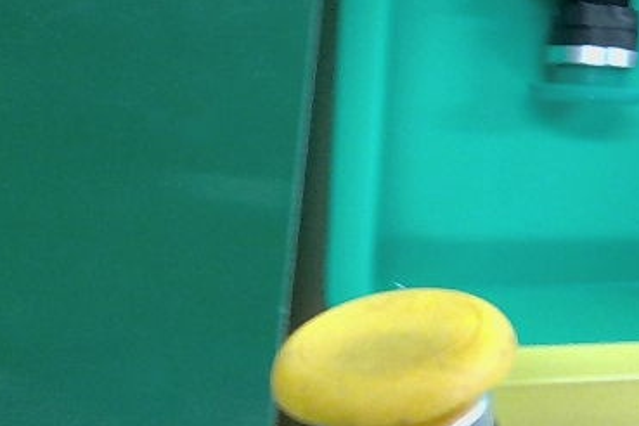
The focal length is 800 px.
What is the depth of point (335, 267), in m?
0.25
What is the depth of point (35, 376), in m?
0.20
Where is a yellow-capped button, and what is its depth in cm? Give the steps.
Location: (390, 364)
Endpoints: (274, 366), (509, 366)
Size in the image = 509 − 274 = 235 px
Physical size ≈ 4.5 cm
Distance from the camera = focal length × physical size / size in the image = 800 × 4.5 / 235 = 15.3 cm
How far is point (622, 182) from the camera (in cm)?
29.5
